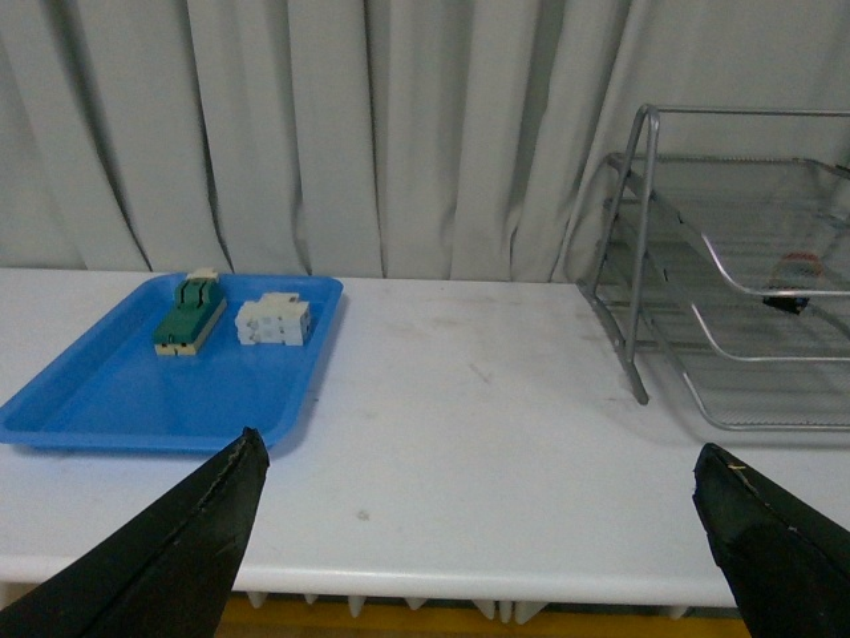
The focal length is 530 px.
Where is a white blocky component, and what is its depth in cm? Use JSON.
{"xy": [279, 318], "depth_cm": 59.7}
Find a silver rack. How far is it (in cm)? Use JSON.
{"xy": [763, 229], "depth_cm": 69.5}
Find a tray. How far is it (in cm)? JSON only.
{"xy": [108, 395], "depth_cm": 53.2}
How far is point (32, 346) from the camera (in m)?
0.602
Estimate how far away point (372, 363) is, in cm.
58.8
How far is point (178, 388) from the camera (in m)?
0.541
